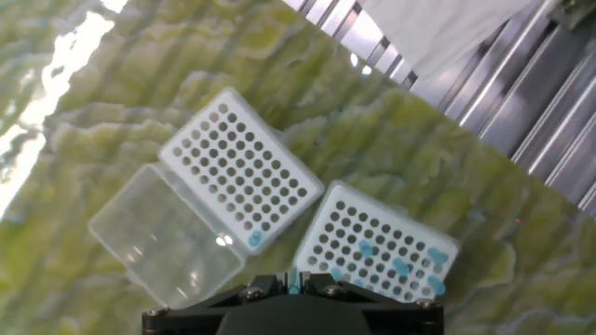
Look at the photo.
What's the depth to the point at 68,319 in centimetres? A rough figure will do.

41

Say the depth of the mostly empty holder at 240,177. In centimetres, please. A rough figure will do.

35

